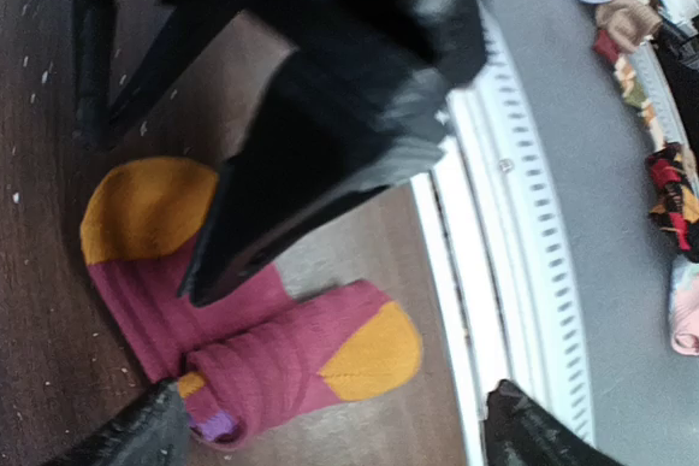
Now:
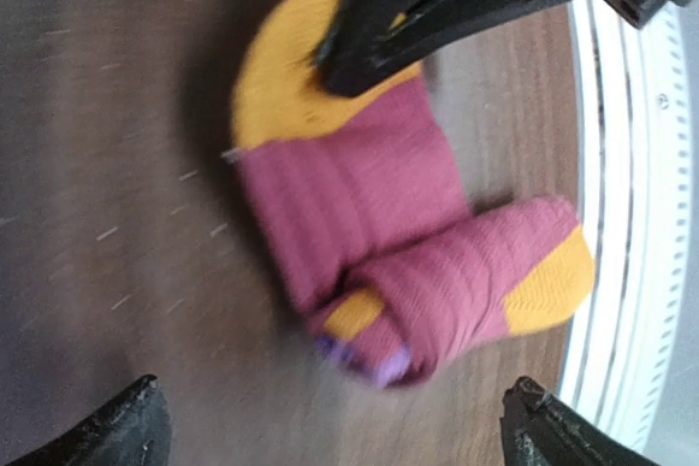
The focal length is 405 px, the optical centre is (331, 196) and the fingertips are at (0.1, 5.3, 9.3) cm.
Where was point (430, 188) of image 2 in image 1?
[251, 290]
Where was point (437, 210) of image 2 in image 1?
[260, 305]
